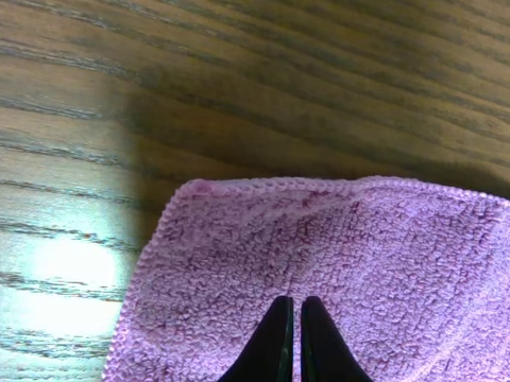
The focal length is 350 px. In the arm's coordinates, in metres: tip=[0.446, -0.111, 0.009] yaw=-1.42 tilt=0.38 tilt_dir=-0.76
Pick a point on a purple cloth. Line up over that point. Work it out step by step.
Purple cloth: pixel (473, 285)
Going straight down, the gripper lands at: (277, 287)
Gap right in the picture ≈ 0.076 m
Gap up in the picture ≈ -0.010 m
Picture right, in the arm's axes = (cos(yaw), sin(yaw)) = (cos(-1.42), sin(-1.42)) = (0.150, -0.989)
Picture up, in the arm's axes = (-sin(yaw), cos(yaw)) = (0.989, 0.150)
Move = gap right × picture right + gap up × picture up = 0.076 × (0.150, -0.989) + (-0.010) × (0.989, 0.150) = (0.002, -0.077) m
Goal = tip + move = (0.446, -0.111) + (0.002, -0.077) = (0.448, -0.188) m
Length of the move = √(0.002² + (-0.077)²) = 0.077 m
Lined up already (within 0.02 m)? 0.077 ≥ 0.02, so no
